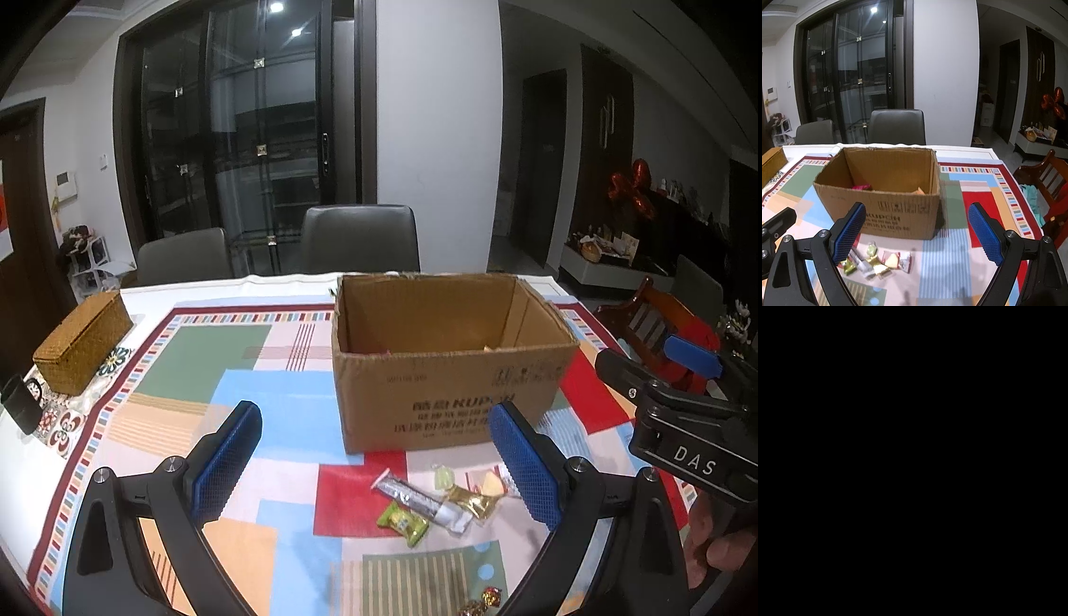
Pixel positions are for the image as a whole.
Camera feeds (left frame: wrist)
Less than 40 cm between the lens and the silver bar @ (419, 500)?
Yes

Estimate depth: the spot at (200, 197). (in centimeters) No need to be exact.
135

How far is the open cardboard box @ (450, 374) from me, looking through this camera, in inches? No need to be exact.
9

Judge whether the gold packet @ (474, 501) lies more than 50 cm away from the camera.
No

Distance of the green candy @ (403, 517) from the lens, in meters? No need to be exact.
0.23

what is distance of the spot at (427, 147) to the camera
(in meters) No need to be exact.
1.14

